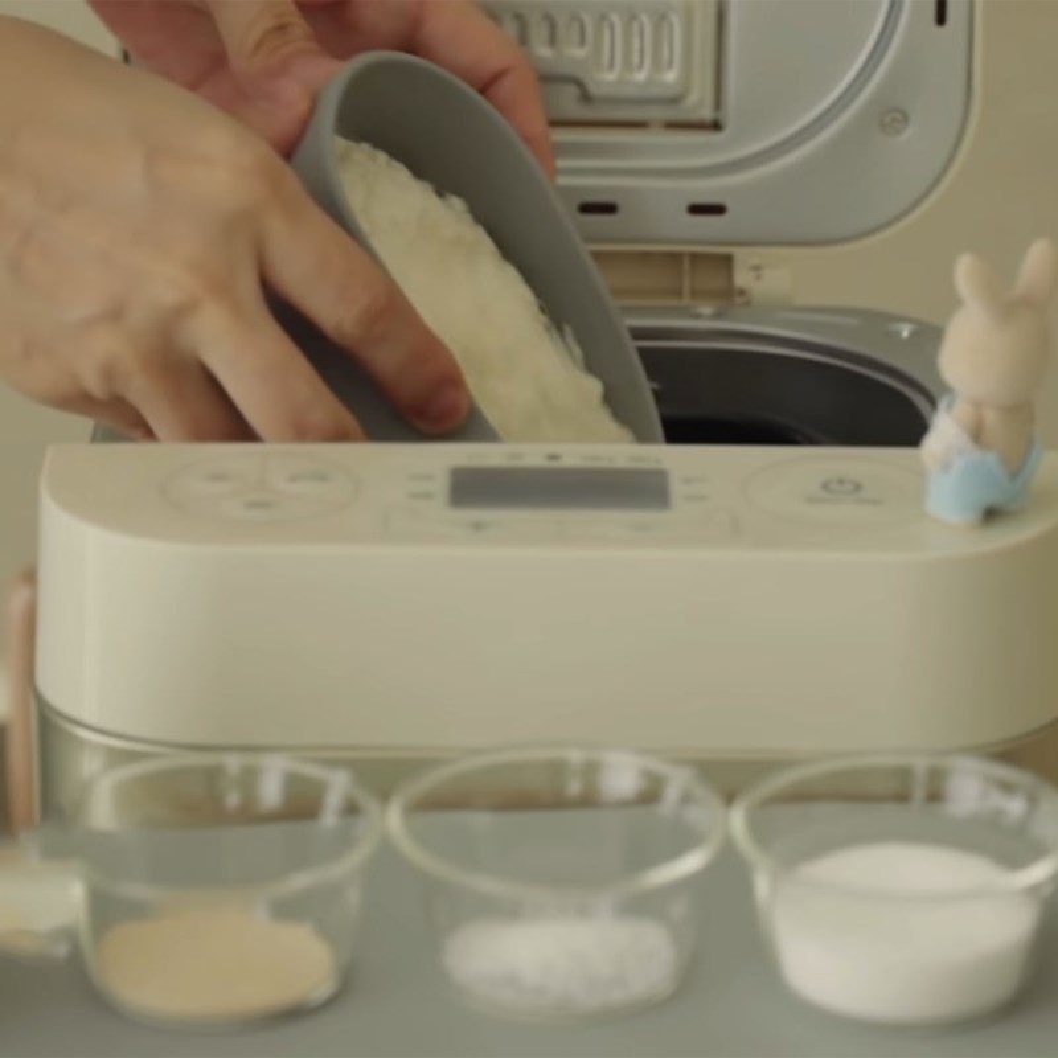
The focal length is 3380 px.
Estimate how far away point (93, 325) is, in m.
0.95
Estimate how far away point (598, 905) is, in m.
0.74
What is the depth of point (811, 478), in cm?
86.4
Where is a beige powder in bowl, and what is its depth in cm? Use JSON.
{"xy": [212, 966], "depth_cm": 74.1}
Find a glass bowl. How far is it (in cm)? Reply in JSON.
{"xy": [560, 874], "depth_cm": 77.5}
